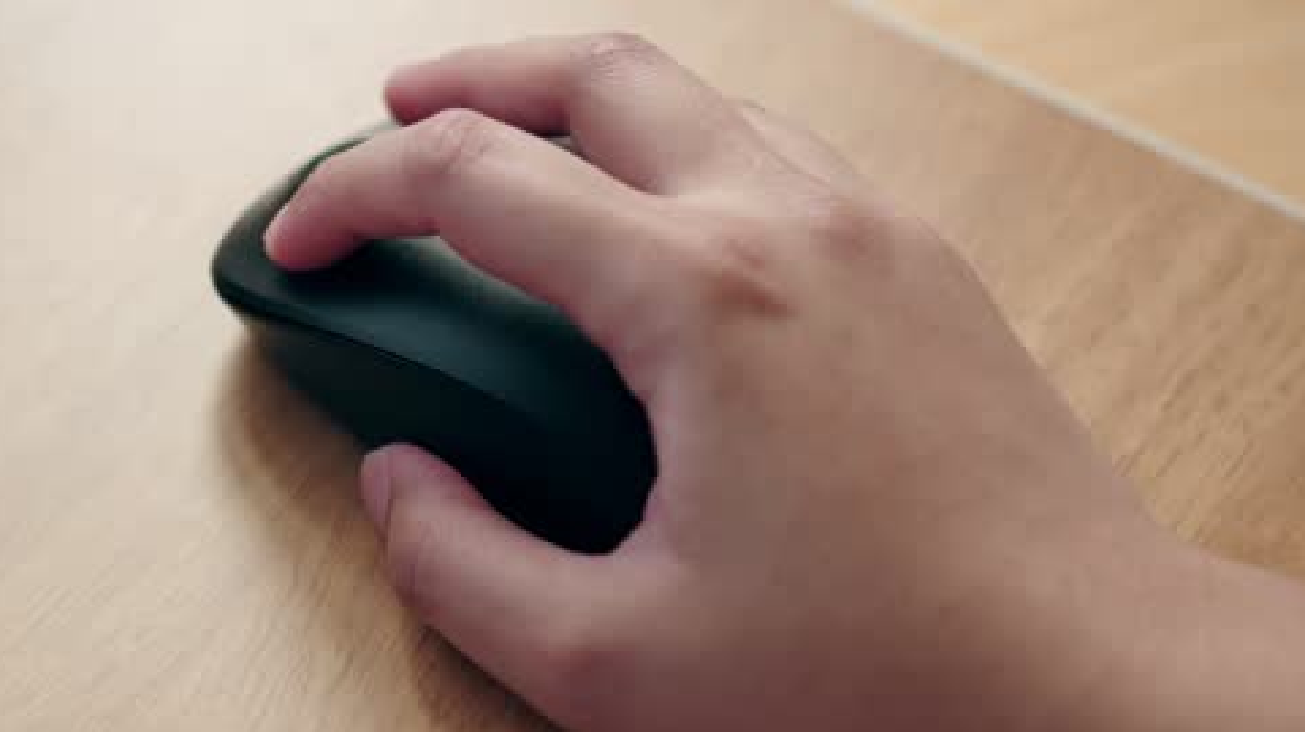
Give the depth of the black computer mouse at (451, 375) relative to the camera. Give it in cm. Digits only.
48.2
